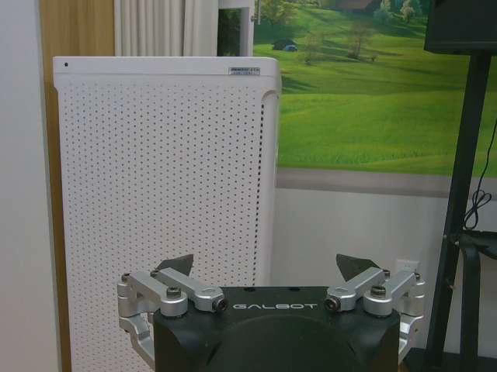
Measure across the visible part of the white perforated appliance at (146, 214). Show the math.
Actual span ~ 55.6 cm
Opposite edges: (64, 214), (272, 214)
Apparent span = 272 - 64 = 208 px
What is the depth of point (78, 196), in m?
0.80
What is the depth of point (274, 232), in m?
1.28
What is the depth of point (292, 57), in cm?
115.9
